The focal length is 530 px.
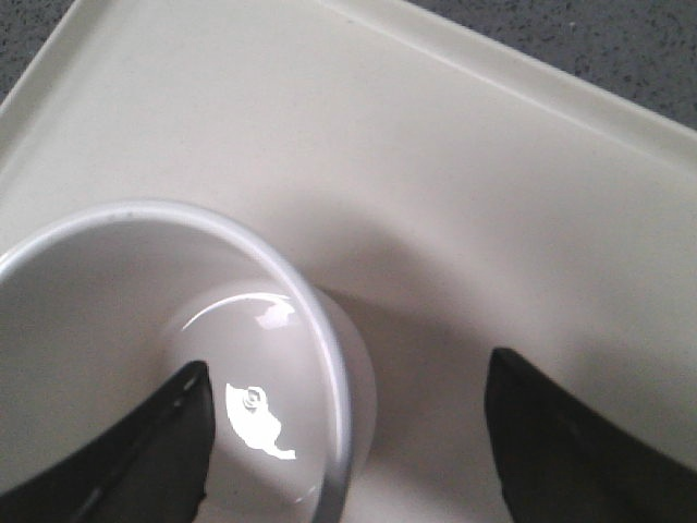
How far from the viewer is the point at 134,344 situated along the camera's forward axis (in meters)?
0.179

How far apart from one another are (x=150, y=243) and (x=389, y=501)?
4.46 inches

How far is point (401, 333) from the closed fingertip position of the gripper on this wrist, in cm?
7.3

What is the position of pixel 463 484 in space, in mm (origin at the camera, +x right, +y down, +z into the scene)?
(38, 76, 175)

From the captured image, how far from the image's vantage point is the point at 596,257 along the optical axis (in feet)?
0.596

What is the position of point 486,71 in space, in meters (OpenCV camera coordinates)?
(0.052, -0.065, 0.199)

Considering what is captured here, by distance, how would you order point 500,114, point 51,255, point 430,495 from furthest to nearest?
point 500,114
point 430,495
point 51,255

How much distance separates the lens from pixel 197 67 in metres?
0.220

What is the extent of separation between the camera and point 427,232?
0.192 meters

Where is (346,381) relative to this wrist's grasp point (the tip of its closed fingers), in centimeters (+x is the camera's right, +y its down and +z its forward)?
(-0.3, -0.6, -1.2)

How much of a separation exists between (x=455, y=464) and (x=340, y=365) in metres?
0.093

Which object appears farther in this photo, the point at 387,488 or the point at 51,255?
the point at 387,488

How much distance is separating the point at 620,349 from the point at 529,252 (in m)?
0.042

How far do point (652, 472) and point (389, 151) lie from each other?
0.148m

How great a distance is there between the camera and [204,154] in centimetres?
21.2

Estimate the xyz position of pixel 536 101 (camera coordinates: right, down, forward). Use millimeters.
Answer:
(69, -53, 194)

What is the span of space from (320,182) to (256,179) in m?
0.025

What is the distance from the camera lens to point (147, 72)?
0.224 metres

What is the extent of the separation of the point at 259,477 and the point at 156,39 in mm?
178

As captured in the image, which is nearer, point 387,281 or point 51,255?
point 51,255

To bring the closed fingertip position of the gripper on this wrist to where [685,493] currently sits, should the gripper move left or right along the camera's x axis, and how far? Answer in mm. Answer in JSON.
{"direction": "right", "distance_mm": 37}

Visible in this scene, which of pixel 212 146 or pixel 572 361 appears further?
pixel 212 146

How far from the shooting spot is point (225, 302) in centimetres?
19.8

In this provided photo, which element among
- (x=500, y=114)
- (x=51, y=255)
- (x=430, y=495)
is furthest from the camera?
(x=500, y=114)

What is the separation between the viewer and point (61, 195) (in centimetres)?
21.9

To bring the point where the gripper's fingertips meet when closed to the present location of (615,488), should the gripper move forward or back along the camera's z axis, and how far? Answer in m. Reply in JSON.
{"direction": "back", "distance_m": 0.051}

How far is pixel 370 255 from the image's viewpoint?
0.637 ft
